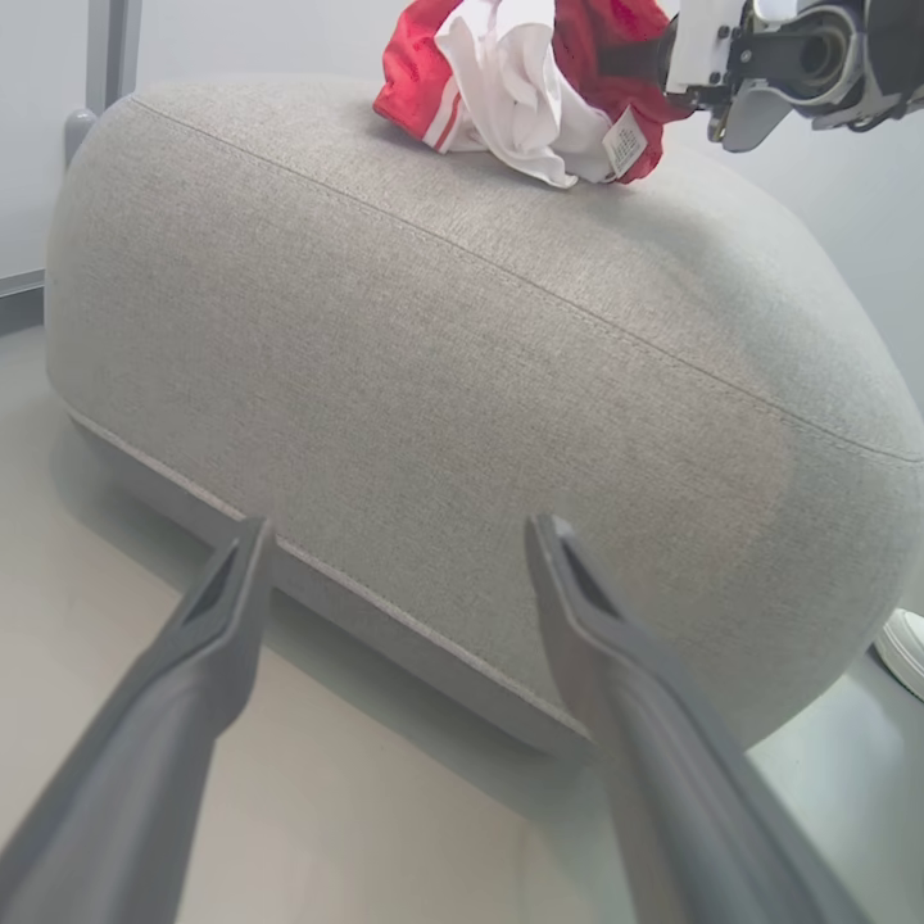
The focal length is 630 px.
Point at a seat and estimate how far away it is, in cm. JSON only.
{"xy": [488, 359], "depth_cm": 30.6}
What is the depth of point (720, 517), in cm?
28.8
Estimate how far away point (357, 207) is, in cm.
32.4
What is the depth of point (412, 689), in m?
0.487
